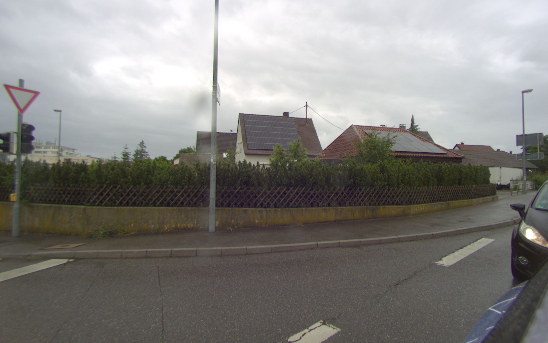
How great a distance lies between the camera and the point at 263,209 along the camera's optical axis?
775cm

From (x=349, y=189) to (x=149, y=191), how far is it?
19.0 feet

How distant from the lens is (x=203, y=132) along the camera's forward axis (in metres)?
53.1

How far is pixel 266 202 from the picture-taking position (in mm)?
7833

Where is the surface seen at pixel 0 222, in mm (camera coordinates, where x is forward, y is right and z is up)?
(8831, -8407, -1628)

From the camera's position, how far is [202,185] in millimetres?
8266

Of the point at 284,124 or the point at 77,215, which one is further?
the point at 284,124

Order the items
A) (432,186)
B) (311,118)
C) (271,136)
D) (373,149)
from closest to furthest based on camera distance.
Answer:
(432,186) → (373,149) → (271,136) → (311,118)

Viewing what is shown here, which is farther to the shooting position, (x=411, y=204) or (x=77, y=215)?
(x=411, y=204)

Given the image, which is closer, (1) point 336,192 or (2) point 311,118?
(1) point 336,192

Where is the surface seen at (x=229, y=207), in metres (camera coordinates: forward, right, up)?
(7.79, -1.14, -1.03)

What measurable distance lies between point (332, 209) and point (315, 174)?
1109mm

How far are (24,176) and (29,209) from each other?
121 centimetres

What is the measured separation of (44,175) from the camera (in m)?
8.80

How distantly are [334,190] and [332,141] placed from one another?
52.4 feet

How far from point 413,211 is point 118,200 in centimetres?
904

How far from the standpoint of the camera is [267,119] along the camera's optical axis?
33902 mm

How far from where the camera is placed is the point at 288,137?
32.7 metres

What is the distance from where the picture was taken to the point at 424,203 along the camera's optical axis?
962 cm

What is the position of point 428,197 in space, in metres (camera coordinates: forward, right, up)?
(10.18, 5.69, -1.00)

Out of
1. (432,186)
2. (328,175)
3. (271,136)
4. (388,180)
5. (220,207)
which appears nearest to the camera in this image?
(220,207)

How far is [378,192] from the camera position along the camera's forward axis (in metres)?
9.22

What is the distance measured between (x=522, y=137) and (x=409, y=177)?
2036 centimetres
